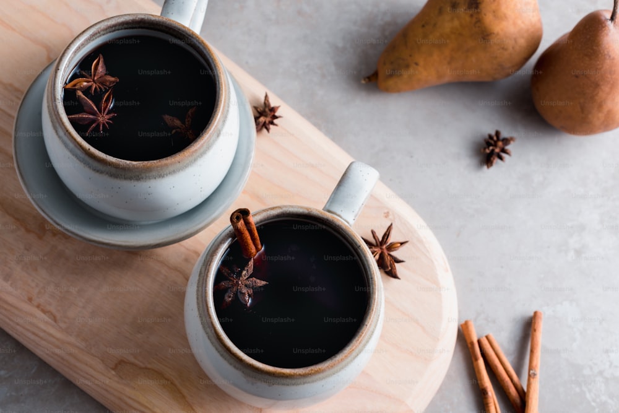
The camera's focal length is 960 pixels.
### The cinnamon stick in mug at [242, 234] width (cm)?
0.9 centimetres

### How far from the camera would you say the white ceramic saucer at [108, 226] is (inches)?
19.2 inches

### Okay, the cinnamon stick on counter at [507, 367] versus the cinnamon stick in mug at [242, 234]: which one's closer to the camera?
the cinnamon stick in mug

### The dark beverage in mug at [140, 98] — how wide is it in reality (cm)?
7.4 centimetres

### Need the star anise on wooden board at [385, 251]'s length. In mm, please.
30 millimetres

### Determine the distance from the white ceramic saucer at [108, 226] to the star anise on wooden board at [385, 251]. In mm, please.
161 millimetres

